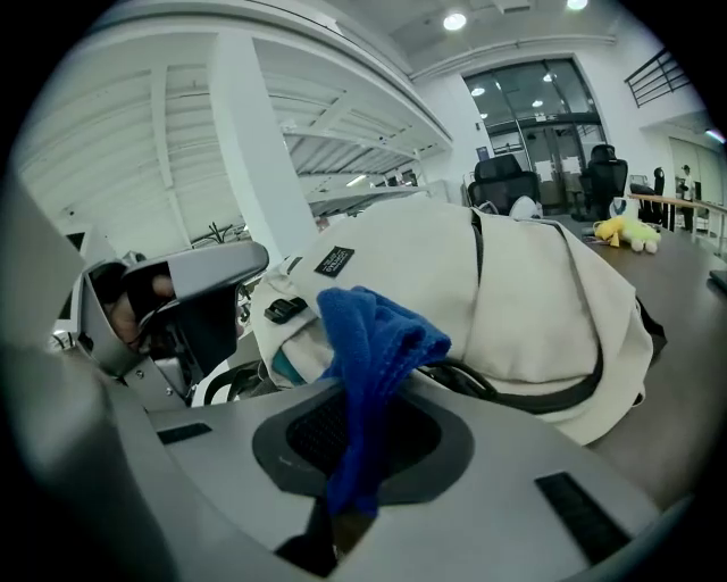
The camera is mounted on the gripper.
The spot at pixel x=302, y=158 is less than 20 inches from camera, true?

no

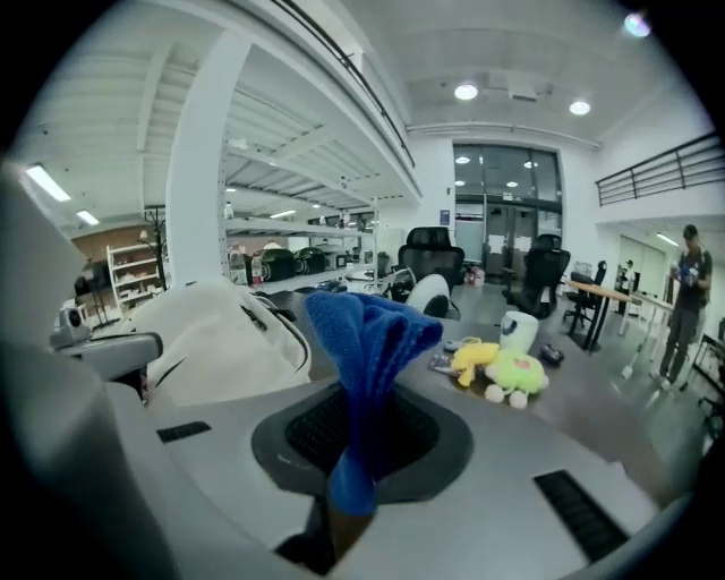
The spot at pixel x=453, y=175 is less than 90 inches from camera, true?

no

